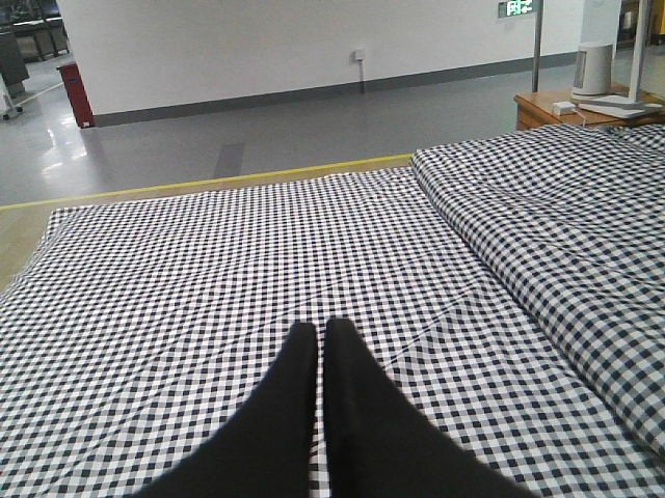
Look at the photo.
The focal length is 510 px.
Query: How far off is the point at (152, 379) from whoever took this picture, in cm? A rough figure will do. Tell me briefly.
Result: About 80 centimeters from the camera.
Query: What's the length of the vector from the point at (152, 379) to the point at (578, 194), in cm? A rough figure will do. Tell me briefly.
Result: Roughly 86 centimeters in a straight line.
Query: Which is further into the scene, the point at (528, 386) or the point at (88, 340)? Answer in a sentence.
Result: The point at (88, 340) is further.
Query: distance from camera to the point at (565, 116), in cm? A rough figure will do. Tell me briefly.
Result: 169 centimeters, roughly.
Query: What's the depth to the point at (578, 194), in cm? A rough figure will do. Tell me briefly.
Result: 103 centimeters, roughly.
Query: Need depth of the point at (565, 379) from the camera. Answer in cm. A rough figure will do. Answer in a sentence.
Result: The point at (565, 379) sits about 69 centimeters away.
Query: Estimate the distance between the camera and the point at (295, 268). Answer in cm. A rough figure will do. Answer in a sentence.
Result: That's 105 centimeters.
